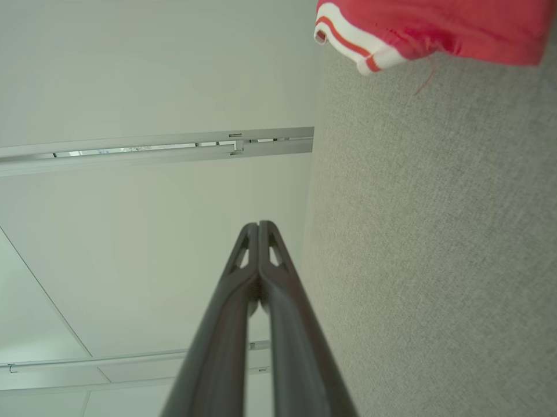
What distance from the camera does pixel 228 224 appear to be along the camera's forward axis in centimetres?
92.8

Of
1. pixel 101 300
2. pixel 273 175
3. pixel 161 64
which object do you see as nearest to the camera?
pixel 161 64

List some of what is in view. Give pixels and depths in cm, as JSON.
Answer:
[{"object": "garment", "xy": [458, 24], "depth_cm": 10.8}]

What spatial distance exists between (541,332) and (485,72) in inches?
4.88

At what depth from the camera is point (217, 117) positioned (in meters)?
0.74

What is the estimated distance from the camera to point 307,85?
0.73 meters

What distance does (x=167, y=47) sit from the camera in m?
0.63

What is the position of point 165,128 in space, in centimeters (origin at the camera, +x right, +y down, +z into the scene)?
(-30.4, -21.6, 73.5)

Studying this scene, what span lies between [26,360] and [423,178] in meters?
1.69

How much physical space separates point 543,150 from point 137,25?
0.74m

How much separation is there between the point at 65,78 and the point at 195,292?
31.95 inches

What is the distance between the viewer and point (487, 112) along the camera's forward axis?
5.82 inches

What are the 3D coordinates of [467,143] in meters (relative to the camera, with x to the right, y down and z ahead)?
(0.101, -0.035, 0.161)

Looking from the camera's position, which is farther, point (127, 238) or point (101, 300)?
point (101, 300)

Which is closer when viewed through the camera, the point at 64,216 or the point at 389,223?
the point at 389,223

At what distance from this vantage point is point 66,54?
59.5 cm

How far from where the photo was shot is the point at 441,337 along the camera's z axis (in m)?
0.20

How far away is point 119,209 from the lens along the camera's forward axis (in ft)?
2.71
